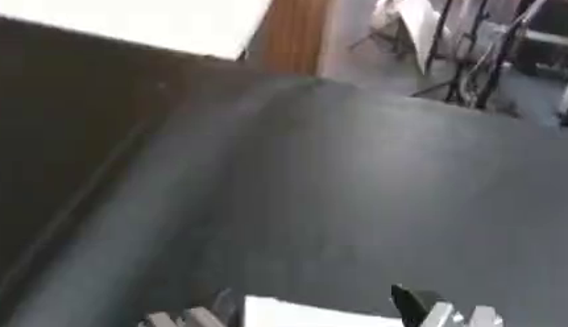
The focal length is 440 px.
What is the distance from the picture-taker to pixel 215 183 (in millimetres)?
349

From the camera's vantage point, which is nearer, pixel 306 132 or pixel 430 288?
pixel 430 288

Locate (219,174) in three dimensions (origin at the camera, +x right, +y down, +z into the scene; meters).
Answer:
(-0.053, 0.010, 0.360)

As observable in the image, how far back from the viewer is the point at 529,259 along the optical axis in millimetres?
329

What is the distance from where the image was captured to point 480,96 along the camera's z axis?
7.875 feet

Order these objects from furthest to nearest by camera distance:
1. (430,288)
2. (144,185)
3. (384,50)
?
1. (384,50)
2. (144,185)
3. (430,288)

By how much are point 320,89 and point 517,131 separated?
24.4cm

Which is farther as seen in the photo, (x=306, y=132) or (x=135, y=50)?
(x=135, y=50)

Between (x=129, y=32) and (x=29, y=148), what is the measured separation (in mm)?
324

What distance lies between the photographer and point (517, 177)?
43.3 cm

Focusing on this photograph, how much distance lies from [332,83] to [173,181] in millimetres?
284

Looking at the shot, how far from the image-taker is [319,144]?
0.427 metres

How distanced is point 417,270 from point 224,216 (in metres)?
0.143

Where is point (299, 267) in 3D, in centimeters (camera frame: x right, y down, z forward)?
(1.1, 6.9, 28.6)

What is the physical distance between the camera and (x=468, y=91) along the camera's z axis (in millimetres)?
2610

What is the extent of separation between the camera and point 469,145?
472 mm

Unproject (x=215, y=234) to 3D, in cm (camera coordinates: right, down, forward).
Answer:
(-4.7, 4.9, 30.1)

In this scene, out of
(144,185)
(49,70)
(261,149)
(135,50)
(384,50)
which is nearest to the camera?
(144,185)

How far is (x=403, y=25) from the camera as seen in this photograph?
3589mm

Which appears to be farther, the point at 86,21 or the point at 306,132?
the point at 86,21

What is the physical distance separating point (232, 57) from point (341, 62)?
270.4 centimetres

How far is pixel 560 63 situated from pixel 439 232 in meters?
4.159

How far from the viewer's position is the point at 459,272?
12.00 inches
